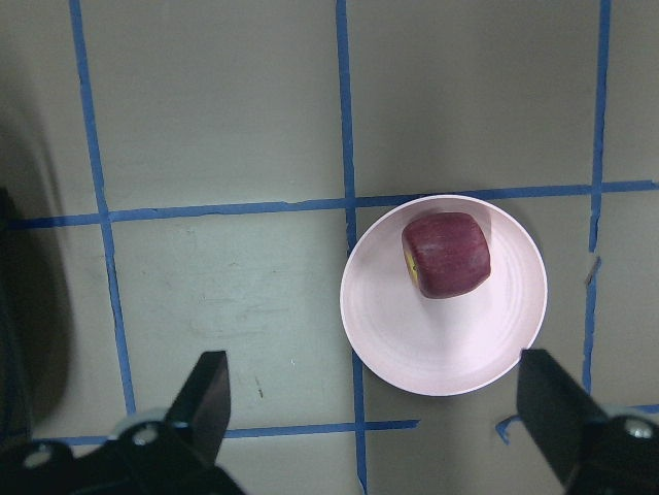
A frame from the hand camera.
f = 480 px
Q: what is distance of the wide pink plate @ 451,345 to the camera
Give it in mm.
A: It's roughly 486 millimetres from the lens.
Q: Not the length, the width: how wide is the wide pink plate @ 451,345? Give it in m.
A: Looks like 0.195 metres.
